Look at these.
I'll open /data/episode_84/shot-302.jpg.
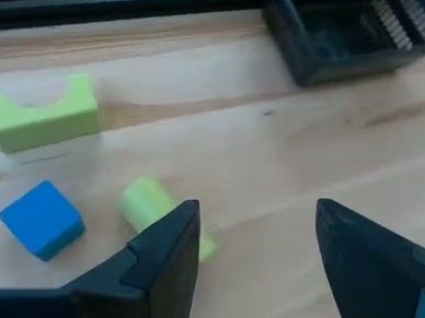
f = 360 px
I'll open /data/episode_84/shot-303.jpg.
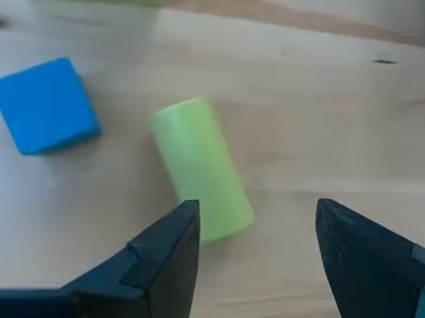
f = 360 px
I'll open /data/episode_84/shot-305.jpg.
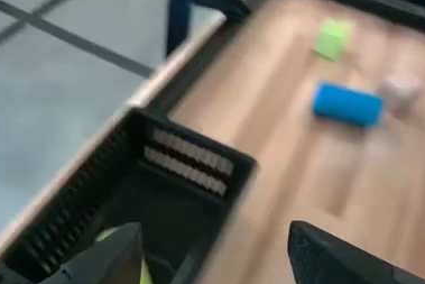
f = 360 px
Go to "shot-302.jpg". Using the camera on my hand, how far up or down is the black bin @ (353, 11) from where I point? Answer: 2.8 in up
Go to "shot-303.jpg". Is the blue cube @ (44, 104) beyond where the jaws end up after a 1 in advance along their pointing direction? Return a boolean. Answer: true
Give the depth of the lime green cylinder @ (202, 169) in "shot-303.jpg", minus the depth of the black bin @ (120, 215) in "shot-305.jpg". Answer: -5.7 in
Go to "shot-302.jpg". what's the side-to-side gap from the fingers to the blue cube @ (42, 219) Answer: 4.4 in left
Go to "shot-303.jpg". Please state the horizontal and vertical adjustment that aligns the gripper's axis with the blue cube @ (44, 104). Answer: 3.2 in left / 1.1 in up
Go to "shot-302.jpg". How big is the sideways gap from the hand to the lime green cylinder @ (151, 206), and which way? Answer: 2.2 in left
